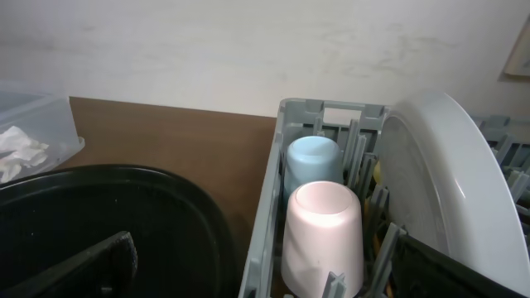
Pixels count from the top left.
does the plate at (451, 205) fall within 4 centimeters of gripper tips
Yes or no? no
